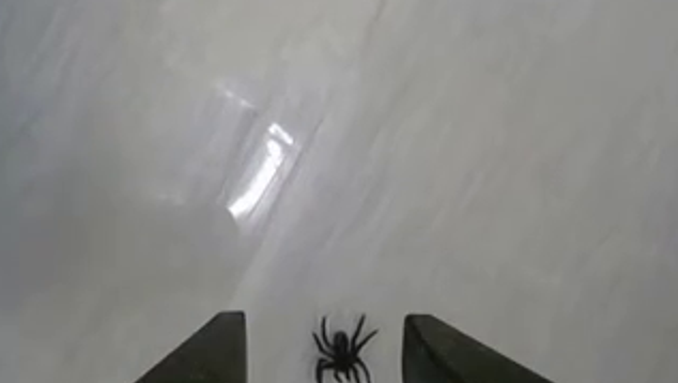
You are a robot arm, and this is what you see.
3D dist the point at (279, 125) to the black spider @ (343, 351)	9.4 centimetres
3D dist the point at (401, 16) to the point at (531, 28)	6.0 centimetres
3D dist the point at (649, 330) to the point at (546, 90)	12.2 centimetres
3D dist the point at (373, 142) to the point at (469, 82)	5.0 centimetres
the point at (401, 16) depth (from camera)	28.6 centimetres
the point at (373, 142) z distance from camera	28.3 centimetres
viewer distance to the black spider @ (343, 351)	27.9 centimetres
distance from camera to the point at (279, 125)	27.0 centimetres
